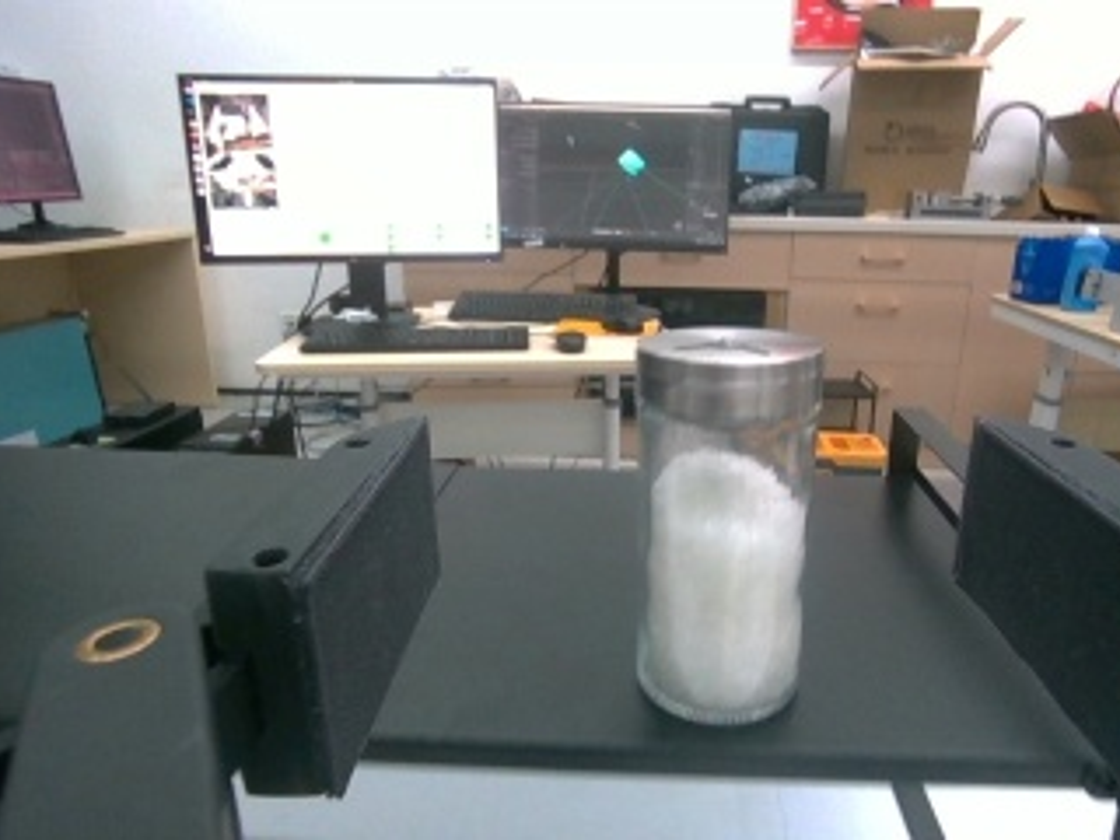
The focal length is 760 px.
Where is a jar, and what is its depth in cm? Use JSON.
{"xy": [726, 379], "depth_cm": 19.3}
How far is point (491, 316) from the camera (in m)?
1.766
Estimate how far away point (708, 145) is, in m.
1.738
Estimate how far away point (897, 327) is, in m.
2.497
